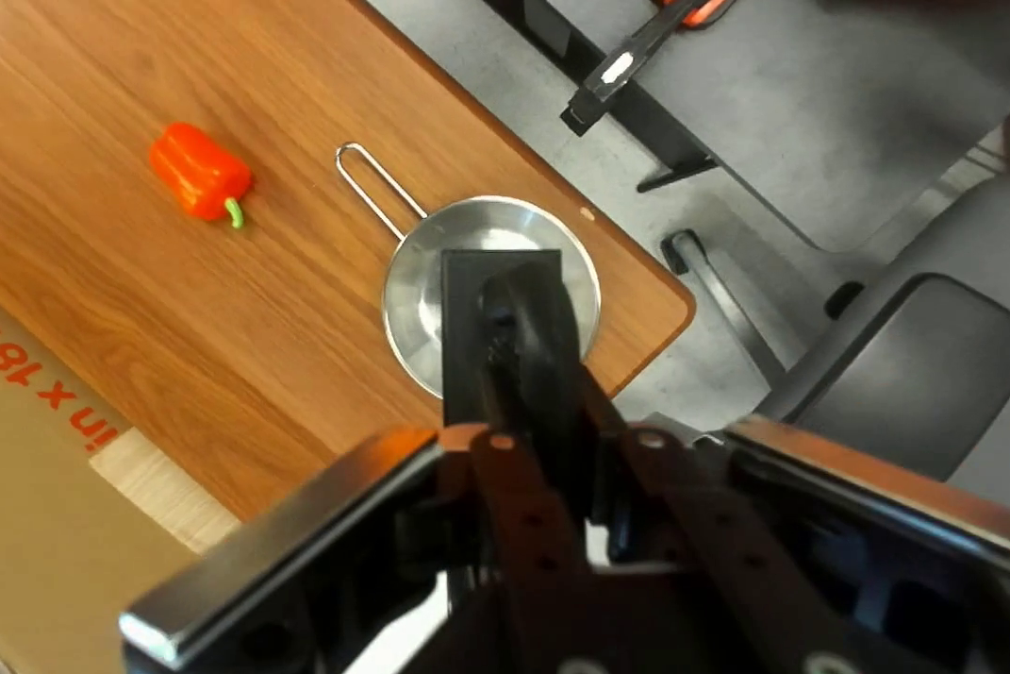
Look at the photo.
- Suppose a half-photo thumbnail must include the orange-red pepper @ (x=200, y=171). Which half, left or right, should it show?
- left
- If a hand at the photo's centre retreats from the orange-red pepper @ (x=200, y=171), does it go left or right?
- right
